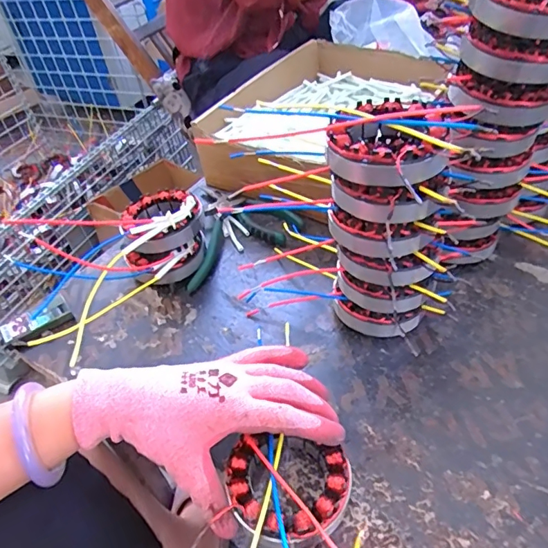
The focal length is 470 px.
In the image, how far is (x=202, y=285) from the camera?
510 mm

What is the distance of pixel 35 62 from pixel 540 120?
1.49 m

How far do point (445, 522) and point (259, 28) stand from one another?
0.87 m

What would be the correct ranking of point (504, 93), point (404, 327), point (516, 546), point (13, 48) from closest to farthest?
point (516, 546) < point (504, 93) < point (404, 327) < point (13, 48)

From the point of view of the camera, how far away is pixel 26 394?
12.73 inches

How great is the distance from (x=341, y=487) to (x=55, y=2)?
4.707 feet

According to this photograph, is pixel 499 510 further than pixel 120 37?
No

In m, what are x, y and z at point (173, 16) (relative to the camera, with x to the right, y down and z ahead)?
(-0.221, -0.565, 1.042)

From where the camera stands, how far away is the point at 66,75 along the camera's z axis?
4.649 ft

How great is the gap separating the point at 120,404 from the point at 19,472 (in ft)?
0.26

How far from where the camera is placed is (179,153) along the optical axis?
4.620 ft

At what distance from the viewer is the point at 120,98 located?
139.8cm

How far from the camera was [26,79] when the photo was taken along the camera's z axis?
153.0cm

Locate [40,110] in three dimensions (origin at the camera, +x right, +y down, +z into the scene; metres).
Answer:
(-0.798, -0.559, 1.620)

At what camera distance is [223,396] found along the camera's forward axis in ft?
1.06

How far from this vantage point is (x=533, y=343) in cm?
42.2

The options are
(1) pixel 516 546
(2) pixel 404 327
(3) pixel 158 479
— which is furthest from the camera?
(3) pixel 158 479

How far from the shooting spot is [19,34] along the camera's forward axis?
4.627 feet

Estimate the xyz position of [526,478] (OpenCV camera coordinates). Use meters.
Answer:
(0.182, 0.147, 0.342)

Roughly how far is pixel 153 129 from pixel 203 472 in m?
1.19

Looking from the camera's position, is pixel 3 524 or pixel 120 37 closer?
pixel 3 524

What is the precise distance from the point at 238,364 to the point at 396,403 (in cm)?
13.8

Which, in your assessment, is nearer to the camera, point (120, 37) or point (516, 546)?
point (516, 546)
